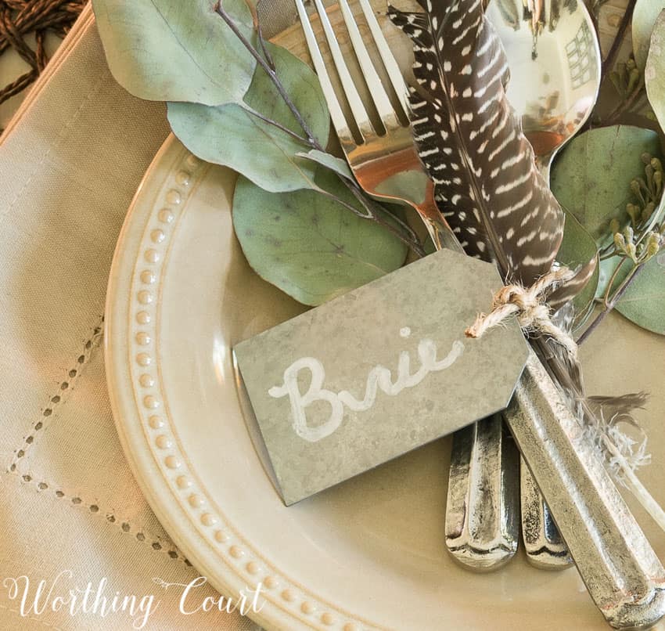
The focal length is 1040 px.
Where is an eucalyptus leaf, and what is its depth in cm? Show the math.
Position in the image: (311, 239)
Endpoints: (233, 214), (397, 268)
Apparent size = √((397 − 233)² + (268 − 214)²) = 173 px
Physical size ≈ 5.1 cm
Depth = focal length × physical size / apparent size = 1040 × 5.1 / 173 = 30.7 cm
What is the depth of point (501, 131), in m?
0.286
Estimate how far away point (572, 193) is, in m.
0.310
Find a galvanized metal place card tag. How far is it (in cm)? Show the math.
Position in the image: (379, 372)
Endpoints: (262, 433), (499, 285)
Apparent size = √((499 − 262)² + (433 − 285)²) = 279 px
Physical size ≈ 7.8 cm
Depth = focal length × physical size / apparent size = 1040 × 7.8 / 279 = 29.1 cm
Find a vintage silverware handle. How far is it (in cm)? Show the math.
Position in the image: (483, 495)
Endpoints: (481, 571), (484, 419)
Apparent size = √((484 − 481)² + (571 − 419)²) = 152 px
Physical size ≈ 4.3 cm
Depth = focal length × physical size / apparent size = 1040 × 4.3 / 152 = 29.4 cm
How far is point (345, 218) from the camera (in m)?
0.310
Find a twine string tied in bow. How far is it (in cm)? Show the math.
Position in the image: (527, 310)
Endpoints: (466, 328), (549, 308)
Apparent size = √((549 − 466)² + (328 − 308)²) = 85 px
Physical size ≈ 2.3 cm
Depth = focal length × physical size / apparent size = 1040 × 2.3 / 85 = 28.1 cm
